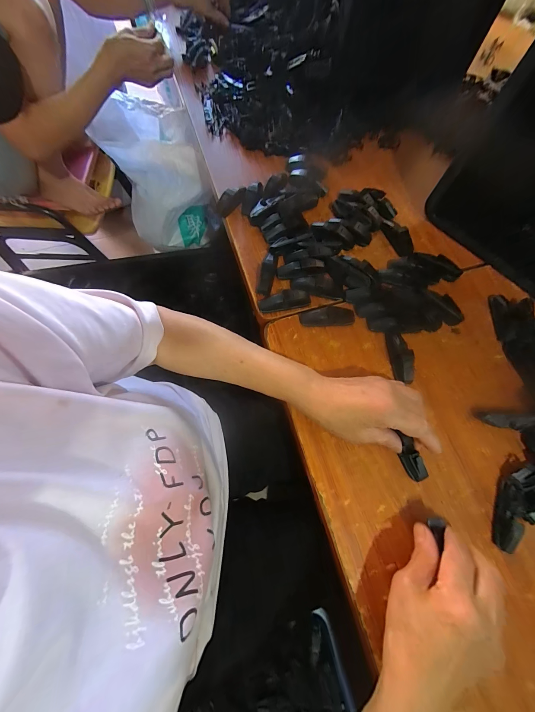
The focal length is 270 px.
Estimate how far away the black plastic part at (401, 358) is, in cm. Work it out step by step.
Opposite edges: (395, 332), (408, 384)
Actual span ≈ 7.1 cm
Span in the image = √((408 − 395)² + (384 − 332)²) = 54 px
Depth = focal length × actual span ÷ span in the image = 270 × 7.1 ÷ 54 = 35.5 cm
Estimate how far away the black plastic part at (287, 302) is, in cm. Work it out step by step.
Opposite edges: (258, 306), (309, 295)
Actual span ≈ 7.3 cm
Span in the image = √((309 − 258)² + (306 − 295)²) = 52 px
Depth = focal length × actual span ÷ span in the image = 270 × 7.3 ÷ 52 = 37.9 cm
